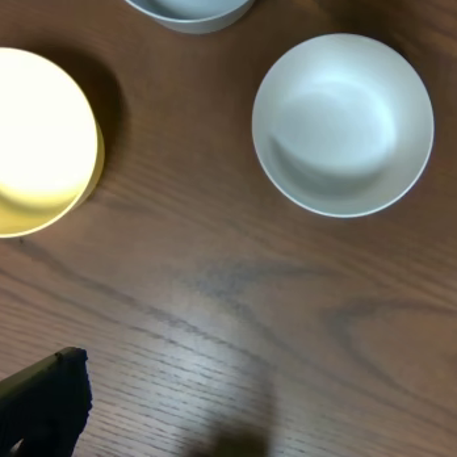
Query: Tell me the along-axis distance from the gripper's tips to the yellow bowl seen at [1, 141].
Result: 229 millimetres
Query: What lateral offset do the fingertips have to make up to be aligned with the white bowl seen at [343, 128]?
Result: 43 millimetres to the right
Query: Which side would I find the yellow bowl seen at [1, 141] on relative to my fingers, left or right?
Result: left
